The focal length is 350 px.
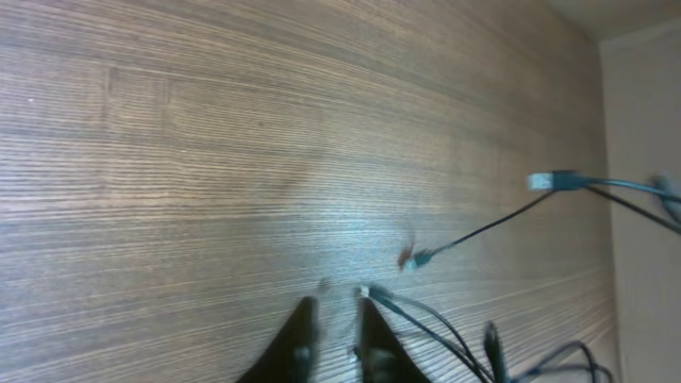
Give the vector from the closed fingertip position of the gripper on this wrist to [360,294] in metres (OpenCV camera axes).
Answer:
(0.020, 0.066, 0.244)

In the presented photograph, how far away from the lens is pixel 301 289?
30.2 cm

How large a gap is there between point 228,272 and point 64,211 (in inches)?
4.41

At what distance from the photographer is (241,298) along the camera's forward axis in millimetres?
270

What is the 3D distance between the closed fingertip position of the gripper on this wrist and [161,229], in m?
0.192

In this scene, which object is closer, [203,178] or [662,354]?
[203,178]

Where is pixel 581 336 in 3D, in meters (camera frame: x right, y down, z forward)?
(0.451, 0.271, 0.641)

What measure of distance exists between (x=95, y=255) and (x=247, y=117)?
14.5 cm

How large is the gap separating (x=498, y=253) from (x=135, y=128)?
1.522 feet

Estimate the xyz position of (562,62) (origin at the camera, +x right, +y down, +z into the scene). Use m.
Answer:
(0.431, -0.254, 0.666)

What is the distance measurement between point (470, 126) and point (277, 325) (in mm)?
355

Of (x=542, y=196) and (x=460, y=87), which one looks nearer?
(x=460, y=87)

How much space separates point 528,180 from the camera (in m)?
0.553

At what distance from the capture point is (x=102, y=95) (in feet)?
0.737

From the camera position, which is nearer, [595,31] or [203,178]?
[203,178]

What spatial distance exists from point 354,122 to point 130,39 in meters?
0.199

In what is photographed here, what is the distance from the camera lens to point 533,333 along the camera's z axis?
53.5cm

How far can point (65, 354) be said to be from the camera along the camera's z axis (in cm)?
20.5

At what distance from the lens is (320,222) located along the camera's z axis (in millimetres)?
318

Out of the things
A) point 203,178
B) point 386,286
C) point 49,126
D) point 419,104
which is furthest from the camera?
point 419,104

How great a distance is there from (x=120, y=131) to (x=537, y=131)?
0.602 meters

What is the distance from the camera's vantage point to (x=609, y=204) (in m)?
0.768

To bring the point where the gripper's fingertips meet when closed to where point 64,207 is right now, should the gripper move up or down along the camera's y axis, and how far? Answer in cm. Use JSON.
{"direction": "up", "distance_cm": 2.4}

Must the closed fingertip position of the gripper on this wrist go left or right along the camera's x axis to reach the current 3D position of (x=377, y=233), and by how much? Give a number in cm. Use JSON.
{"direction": "right", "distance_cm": 3.8}

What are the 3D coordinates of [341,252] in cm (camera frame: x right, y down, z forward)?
(0.0, 5.7, 32.9)

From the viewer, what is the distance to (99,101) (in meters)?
0.223

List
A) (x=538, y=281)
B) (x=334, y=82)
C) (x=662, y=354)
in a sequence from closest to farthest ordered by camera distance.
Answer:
1. (x=334, y=82)
2. (x=538, y=281)
3. (x=662, y=354)
